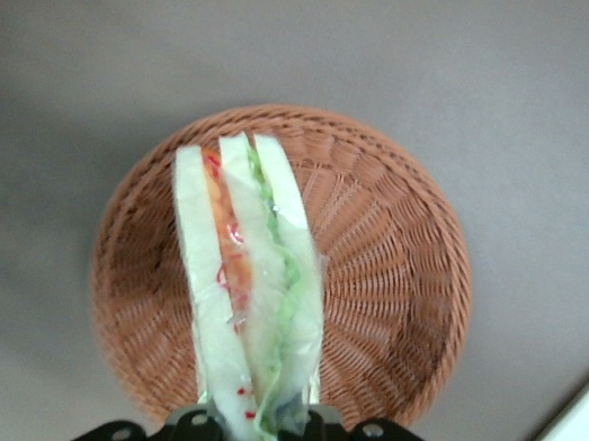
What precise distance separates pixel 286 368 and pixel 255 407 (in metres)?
0.01

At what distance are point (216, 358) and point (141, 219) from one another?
0.827 feet

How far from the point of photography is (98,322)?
0.35m

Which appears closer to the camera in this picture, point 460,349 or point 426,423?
point 460,349

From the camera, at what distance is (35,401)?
422mm

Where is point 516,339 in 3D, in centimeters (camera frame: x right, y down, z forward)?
(20.2, 10.8, 38.3)

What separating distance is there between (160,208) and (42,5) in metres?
0.19

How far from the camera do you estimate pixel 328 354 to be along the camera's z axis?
381 millimetres

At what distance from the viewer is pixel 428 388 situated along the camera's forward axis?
335 mm

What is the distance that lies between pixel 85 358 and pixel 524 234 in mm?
414

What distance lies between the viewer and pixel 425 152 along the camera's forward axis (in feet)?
1.18

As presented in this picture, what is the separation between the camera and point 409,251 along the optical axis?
36.3 cm

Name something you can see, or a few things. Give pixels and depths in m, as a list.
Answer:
- sandwich (247, 289): 0.121 m
- empty basket (385, 289): 0.368 m

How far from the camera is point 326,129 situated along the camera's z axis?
309 mm

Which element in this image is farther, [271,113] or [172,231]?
[172,231]

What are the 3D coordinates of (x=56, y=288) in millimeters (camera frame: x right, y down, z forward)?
(-215, 62, 401)

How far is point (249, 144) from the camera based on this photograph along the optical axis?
0.499 ft

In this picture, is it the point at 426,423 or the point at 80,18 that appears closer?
the point at 80,18
